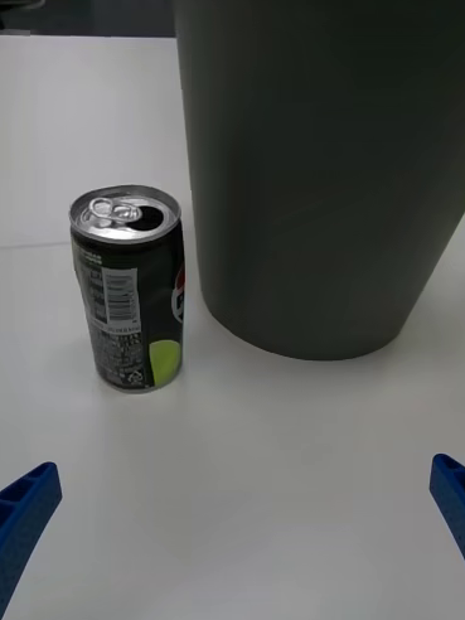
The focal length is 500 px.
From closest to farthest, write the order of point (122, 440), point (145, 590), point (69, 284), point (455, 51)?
point (455, 51) < point (145, 590) < point (122, 440) < point (69, 284)

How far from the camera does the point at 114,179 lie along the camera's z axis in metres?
0.484

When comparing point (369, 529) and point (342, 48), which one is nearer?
point (342, 48)

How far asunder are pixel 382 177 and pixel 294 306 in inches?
3.63

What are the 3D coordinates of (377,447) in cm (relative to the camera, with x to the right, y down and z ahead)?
(8.1, 7.7, 27.0)

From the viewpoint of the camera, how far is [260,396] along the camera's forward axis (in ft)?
0.961

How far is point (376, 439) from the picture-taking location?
27.5 cm

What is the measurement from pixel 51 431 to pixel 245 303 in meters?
0.132

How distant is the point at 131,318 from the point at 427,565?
18.4 cm

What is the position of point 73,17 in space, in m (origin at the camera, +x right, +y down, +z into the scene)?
(-1.146, -2.118, 3.706)

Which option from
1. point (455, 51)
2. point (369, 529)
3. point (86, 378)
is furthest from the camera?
point (86, 378)

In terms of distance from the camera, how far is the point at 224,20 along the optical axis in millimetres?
205

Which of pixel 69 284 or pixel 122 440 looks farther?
pixel 69 284

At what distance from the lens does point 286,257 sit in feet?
0.876

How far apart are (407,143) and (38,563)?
0.245 metres

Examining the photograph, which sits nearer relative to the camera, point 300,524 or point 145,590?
point 145,590

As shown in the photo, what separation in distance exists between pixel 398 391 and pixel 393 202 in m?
0.125

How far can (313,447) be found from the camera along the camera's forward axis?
0.879 ft

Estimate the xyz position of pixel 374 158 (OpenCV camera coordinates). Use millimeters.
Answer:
(63, -67, 219)

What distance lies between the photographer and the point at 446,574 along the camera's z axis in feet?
0.719

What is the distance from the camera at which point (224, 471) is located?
0.253 meters

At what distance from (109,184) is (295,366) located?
0.271 meters

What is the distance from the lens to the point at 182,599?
0.207 meters
